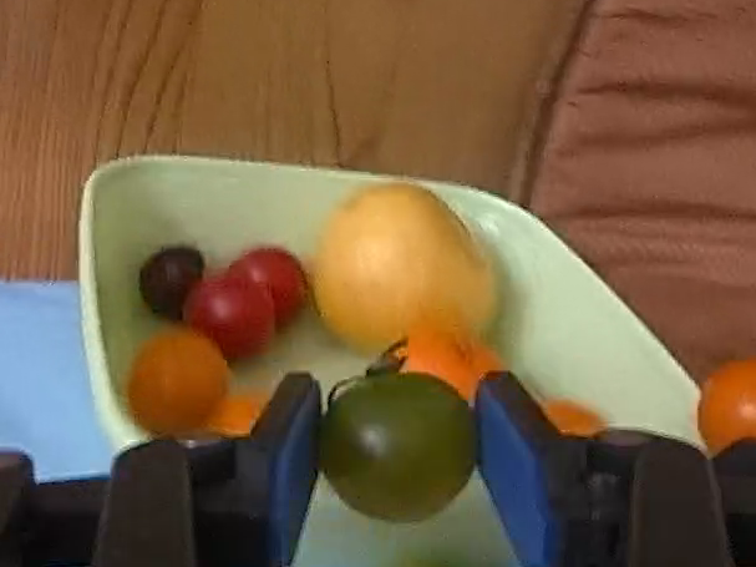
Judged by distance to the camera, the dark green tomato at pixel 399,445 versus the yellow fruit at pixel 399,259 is closer.
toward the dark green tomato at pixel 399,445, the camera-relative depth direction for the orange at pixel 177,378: closer
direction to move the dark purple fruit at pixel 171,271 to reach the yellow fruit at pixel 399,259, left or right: right
